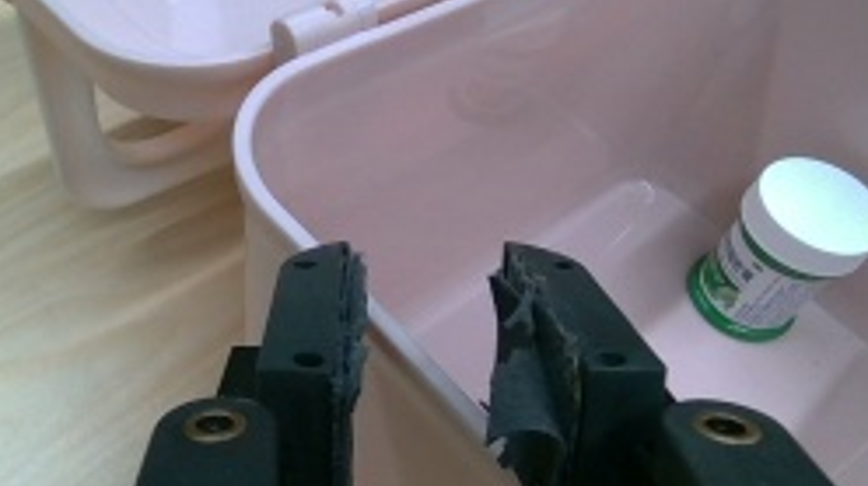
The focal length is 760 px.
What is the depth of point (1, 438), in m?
0.217
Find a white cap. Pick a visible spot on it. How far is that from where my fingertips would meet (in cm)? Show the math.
Where the fingertips would meet: at (428, 323), depth ~ 11.4 cm
White cap: at (810, 211), depth ~ 23.7 cm
Forward = object depth - fingertip depth = 23.7 - 11.4 = 12.3 cm
Right of the fingertips ~ 13.0 cm
Down from the fingertips ~ -2.7 cm
Distance = sqrt(forward**2 + right**2 + down**2) = sqrt(12.3**2 + 13.0**2 + (-2.7)**2) = 18.1 cm
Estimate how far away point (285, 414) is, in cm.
7.5
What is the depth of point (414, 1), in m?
0.158
